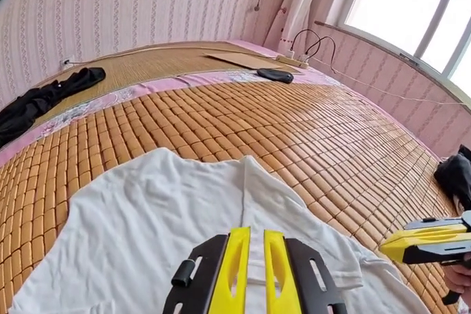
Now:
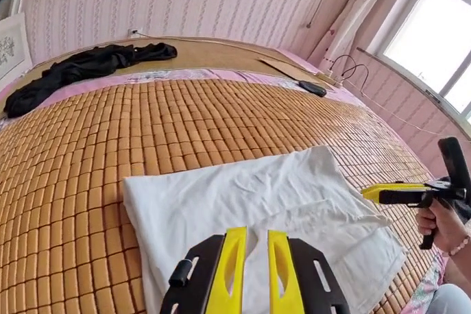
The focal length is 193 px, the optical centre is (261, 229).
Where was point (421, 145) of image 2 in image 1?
[406, 114]
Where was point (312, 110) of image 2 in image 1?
[281, 104]
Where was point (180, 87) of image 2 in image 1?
[98, 122]
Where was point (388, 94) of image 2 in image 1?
[360, 65]
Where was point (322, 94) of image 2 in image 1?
[288, 79]
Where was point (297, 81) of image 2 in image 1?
[255, 71]
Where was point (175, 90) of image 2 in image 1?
[90, 129]
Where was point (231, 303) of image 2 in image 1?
moved
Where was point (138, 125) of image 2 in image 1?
[40, 212]
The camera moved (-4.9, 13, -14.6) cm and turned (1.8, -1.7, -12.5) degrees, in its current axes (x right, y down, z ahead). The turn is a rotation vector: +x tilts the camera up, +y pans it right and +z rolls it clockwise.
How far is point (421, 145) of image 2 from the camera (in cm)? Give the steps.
Same point in image 1: (406, 114)
Lens distortion: too large to triangulate
Depth by eye ≈ 118.3 cm
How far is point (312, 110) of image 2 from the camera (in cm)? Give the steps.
Same point in image 1: (281, 104)
Lens distortion: too large to triangulate
Depth by eye ≈ 62.8 cm
